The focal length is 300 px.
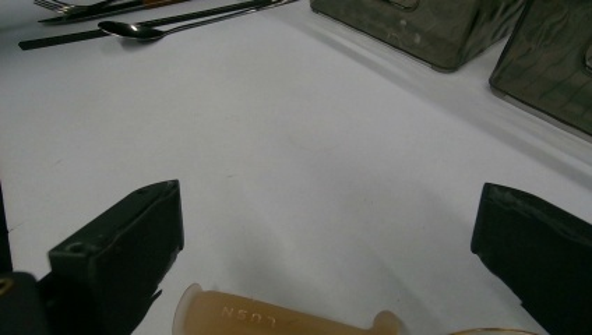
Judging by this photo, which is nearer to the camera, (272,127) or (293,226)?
(293,226)

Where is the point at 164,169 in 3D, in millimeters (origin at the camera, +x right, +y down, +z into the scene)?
(-75, 1, 173)

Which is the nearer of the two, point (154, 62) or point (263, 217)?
point (263, 217)

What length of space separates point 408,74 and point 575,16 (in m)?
0.083

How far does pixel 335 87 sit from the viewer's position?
202mm

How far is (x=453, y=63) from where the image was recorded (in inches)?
7.68

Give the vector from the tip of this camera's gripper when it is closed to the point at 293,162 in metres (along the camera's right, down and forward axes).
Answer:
(-0.010, -0.009, 0.053)

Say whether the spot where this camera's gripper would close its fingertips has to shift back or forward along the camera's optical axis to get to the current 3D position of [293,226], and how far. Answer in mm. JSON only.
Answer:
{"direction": "forward", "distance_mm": 29}

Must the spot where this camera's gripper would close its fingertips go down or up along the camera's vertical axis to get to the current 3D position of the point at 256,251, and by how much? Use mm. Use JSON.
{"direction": "down", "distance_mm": 31}

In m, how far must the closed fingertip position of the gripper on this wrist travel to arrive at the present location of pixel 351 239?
0.037

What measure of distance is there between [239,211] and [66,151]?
13.0 cm

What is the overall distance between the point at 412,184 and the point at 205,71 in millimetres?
171

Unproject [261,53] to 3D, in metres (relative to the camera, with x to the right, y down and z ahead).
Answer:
(-0.027, -0.089, 0.238)

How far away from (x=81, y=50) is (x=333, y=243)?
292 mm

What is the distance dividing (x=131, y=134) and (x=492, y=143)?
0.212 meters

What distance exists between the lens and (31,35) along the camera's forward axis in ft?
1.002

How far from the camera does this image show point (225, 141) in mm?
182

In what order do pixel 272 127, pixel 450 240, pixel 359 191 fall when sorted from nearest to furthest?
pixel 450 240 < pixel 359 191 < pixel 272 127

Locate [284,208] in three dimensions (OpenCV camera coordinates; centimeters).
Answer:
(-0.6, 2.0, 14.8)

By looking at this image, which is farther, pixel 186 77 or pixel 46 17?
pixel 46 17

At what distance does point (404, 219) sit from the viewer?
0.449 ft

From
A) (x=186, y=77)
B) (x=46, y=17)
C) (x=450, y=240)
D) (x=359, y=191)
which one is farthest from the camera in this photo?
(x=46, y=17)

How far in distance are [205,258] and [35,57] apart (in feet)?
0.922

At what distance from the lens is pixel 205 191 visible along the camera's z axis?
15.9 cm

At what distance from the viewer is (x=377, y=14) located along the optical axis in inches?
8.56

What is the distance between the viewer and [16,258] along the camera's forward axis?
14.7cm

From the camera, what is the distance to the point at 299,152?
0.169 meters
